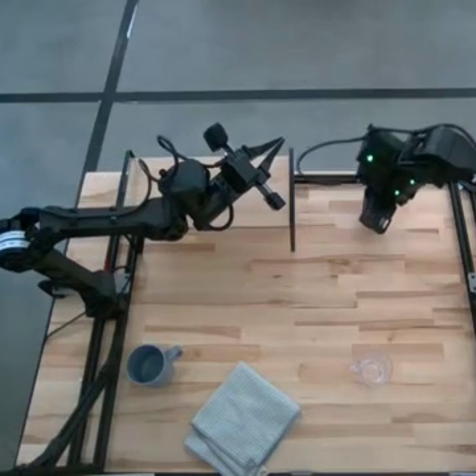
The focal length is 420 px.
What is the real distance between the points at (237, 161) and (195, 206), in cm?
10.1
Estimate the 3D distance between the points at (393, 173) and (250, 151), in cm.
26.1
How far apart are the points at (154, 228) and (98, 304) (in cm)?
31.5
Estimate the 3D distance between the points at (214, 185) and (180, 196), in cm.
8.5
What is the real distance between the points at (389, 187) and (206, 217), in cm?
33.9
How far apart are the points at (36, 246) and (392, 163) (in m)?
0.59
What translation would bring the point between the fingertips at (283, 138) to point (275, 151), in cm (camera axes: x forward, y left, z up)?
-1.1, 1.4, -2.6
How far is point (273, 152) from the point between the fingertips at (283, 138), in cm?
3.6
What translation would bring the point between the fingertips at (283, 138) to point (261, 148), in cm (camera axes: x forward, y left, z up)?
-1.9, 3.9, -2.3
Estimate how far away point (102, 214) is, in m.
0.69
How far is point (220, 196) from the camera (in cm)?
72.8
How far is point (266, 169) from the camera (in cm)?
73.3
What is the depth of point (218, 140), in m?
0.71
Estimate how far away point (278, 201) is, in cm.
73.7
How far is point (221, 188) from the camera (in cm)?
72.0
